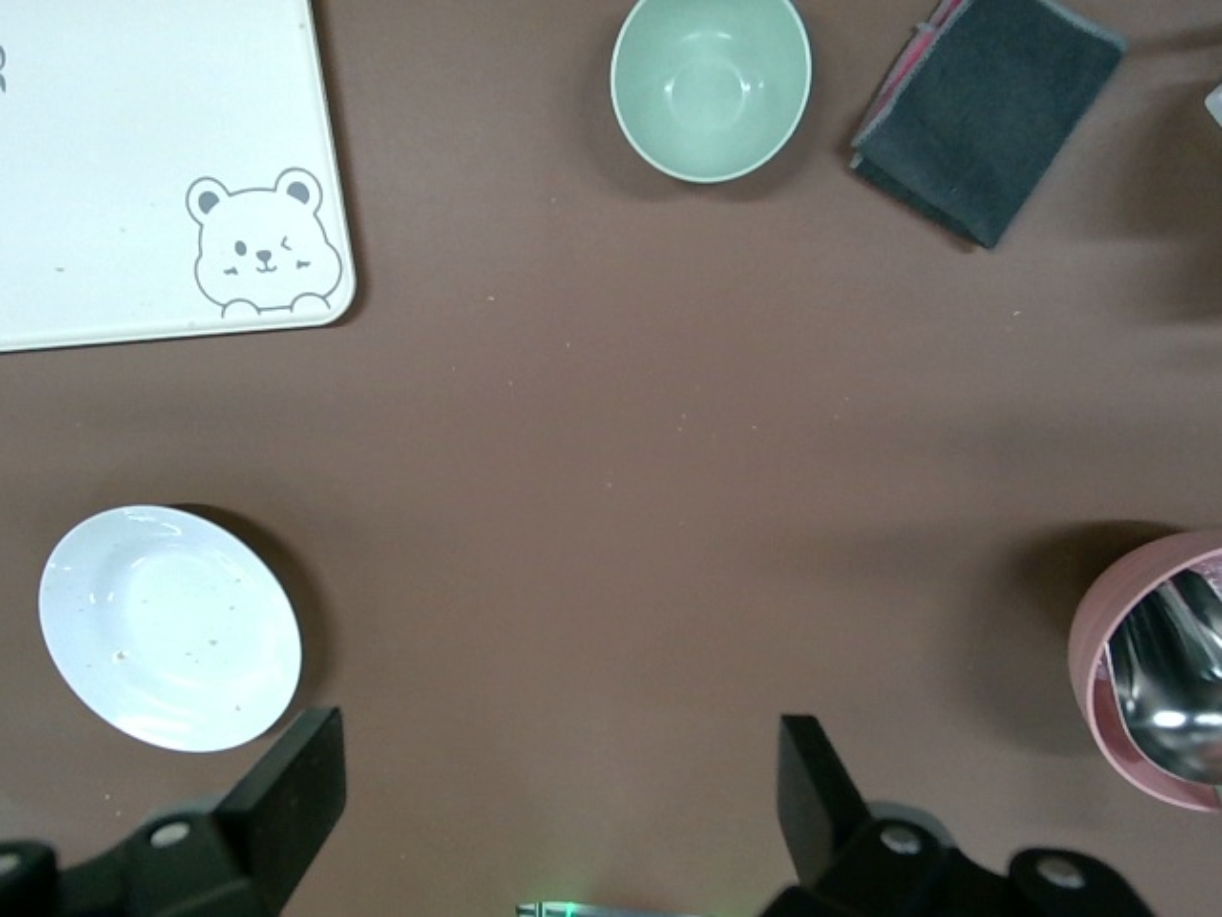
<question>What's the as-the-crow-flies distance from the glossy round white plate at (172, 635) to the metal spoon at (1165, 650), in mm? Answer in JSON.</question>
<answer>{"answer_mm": 777}</answer>
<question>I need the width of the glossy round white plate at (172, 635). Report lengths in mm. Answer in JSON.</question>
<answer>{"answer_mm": 224}</answer>
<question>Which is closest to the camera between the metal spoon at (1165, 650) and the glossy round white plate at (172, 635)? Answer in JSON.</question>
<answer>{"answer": "metal spoon"}</answer>
